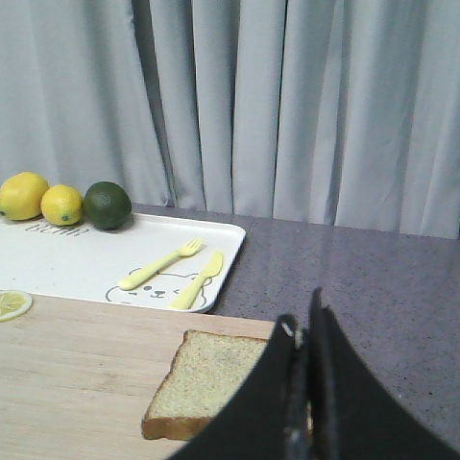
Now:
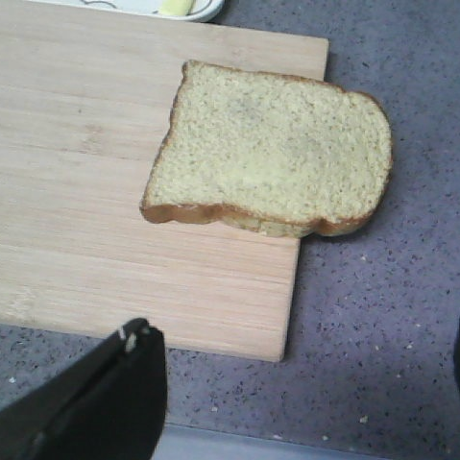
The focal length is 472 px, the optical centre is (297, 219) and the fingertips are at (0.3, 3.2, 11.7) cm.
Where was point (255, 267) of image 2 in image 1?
out of view
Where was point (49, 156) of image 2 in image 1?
[71, 392]
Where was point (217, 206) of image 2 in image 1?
[202, 419]
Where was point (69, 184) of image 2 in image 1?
[84, 412]
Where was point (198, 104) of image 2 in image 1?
[193, 355]
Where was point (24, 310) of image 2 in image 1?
out of view
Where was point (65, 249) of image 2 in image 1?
[72, 457]
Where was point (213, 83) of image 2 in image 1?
[205, 342]
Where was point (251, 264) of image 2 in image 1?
out of view
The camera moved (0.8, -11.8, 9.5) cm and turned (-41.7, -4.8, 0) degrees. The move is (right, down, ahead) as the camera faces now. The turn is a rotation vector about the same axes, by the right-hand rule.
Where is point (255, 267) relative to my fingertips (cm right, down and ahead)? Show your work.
In image 1: out of view, so can't triangulate
Depth: about 27.4 cm
Right of the camera = (x - centre x) * depth / focal length = (255 - 297) * 27.4 / 472 = -2.4 cm
Down from the camera = (y - centre y) * depth / focal length = (267 - 219) * 27.4 / 472 = 2.8 cm
Offset = (right, down, depth) - fingertips = (-2.4, 2.8, 27.4) - (0.3, 3.2, 11.7) = (-2.7, -0.4, 15.7) cm
Between the fingers? no
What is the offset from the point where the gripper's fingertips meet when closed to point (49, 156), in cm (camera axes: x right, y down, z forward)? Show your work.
In image 1: (71, 392)
Lens distortion: small
Without the rotation = (71, 392) rotated by (41.7, 4.8, 0) degrees = (117, 32)
Shift in y = 32 - 156 = -124 px
Pixels from centre = 32 - 219 = -187 px
Depth = (focal length * move down - pixels from centre * move ahead) / shift = (472 * (-11.8) - (-187) * 9.5) / (-124) = (-5569.6 - (-1776.5)) / (-124) = -3793.1 / (-124) = 30.6 cm
Right of the camera: about -15.9 cm
Down from the camera: about -4.1 cm
Offset = (right, down, depth) - fingertips = (-15.9, -4.1, 30.6) - (0.3, 3.2, 11.7) = (-16.2, -7.3, 18.9) cm
Between the fingers? no
